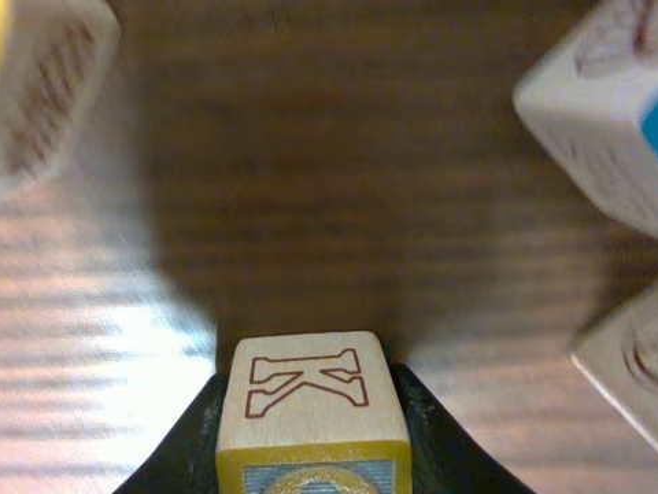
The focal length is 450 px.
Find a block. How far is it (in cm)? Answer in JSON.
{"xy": [313, 437], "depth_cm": 7.1}
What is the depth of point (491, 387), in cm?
10.0
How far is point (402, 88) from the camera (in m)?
0.08
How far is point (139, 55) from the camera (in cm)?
7.3
